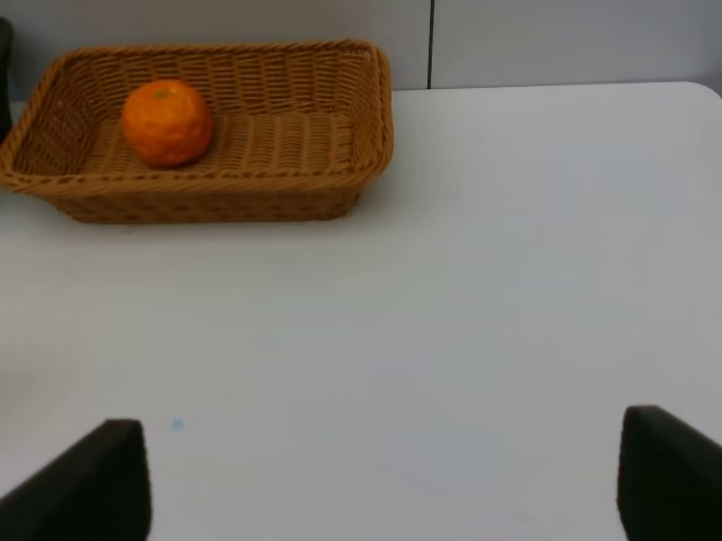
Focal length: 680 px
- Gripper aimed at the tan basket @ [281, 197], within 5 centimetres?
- Nope
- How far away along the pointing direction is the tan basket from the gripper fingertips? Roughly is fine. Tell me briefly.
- Around 40 centimetres to go.
